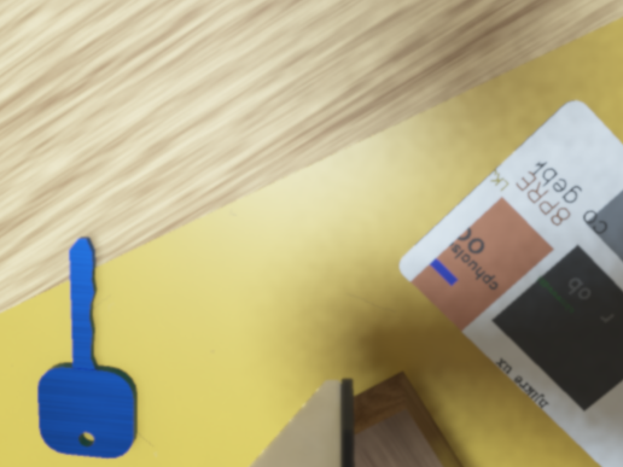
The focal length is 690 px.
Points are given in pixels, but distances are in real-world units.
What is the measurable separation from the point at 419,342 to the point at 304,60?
0.230ft

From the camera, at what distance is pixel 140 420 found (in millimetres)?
176

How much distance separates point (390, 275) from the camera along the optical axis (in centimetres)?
16.0

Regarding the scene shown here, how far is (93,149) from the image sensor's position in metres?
0.16

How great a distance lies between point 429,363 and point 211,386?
0.176 ft

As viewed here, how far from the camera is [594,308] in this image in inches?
6.17

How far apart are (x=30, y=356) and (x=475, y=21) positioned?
13.2 cm

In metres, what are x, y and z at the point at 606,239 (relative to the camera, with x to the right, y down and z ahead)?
(0.066, 0.001, 0.153)

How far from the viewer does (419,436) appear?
14.9 cm

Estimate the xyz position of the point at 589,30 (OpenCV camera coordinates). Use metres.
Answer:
(0.058, -0.042, 0.144)

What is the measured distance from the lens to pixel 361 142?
15.3cm

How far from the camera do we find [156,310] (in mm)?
168

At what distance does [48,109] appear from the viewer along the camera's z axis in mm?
159

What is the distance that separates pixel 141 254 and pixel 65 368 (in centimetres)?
3.5
